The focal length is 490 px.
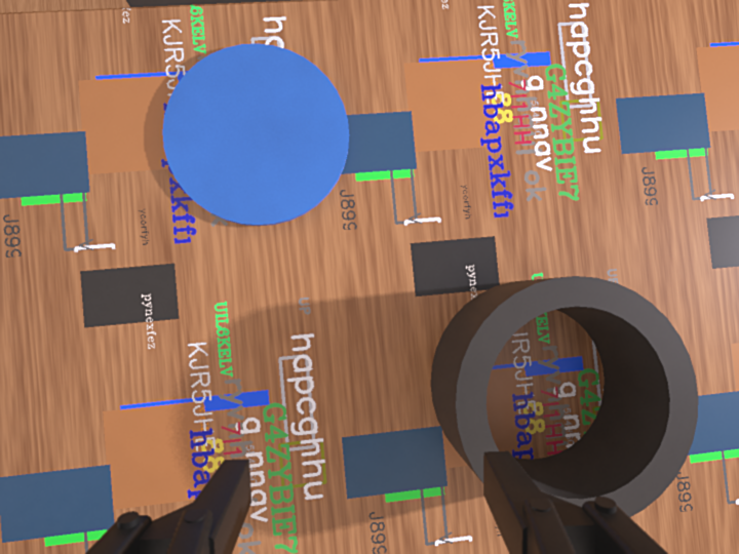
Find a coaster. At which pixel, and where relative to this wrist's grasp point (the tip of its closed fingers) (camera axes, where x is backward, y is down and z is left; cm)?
(256,134), offset (-8.9, -12.7, 5.3)

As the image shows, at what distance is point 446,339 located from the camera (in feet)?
0.749

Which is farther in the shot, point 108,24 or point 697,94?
point 697,94

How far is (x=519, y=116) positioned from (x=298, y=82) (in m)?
0.112

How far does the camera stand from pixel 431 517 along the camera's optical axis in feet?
0.776

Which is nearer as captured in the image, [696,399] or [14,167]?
[696,399]

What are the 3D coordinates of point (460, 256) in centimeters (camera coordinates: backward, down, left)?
(-24.3, -1.0, -4.5)

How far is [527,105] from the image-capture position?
0.817 ft

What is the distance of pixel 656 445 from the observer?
199 millimetres

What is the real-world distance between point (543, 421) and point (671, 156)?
0.497 feet

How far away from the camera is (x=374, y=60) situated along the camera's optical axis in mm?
244

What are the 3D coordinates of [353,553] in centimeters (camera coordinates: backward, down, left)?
(-23.3, 13.1, 0.8)

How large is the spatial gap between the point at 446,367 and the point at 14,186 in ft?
0.703

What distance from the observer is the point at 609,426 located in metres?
0.232

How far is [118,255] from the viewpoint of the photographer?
0.754ft

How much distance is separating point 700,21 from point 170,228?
0.292m

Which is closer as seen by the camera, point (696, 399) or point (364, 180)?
point (696, 399)

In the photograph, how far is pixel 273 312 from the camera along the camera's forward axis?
23.5 cm
